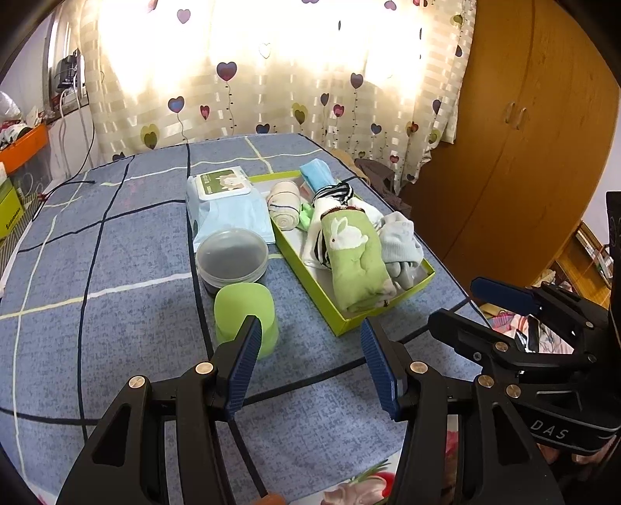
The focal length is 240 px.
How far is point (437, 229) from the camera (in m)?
1.013
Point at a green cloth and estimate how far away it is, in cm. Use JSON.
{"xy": [363, 284], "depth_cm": 21.4}
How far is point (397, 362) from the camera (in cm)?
8.1
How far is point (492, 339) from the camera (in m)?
0.088
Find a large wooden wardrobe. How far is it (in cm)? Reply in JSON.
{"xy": [499, 200], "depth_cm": 69.2}
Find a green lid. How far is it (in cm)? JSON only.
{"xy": [240, 300], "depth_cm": 18.1}
